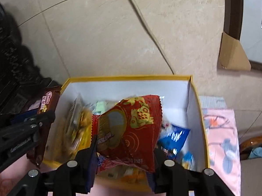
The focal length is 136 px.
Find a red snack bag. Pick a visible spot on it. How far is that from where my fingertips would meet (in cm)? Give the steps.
Where the fingertips would meet: pixel (122, 141), depth: about 12.9 cm
Red snack bag: pixel (128, 129), depth: about 8.9 cm
Forward = object depth - fingertip depth = 8.9 - 12.9 = -4.0 cm
Right of the fingertips: about 0.4 cm
Down from the fingertips: about -2.0 cm
Straight-line distance = sqrt(forward^2 + right^2 + down^2) = sqrt((-4.0)^2 + 0.4^2 + (-2.0)^2) = 4.5 cm
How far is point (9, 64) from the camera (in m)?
0.346
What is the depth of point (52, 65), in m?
0.430
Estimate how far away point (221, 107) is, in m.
0.331
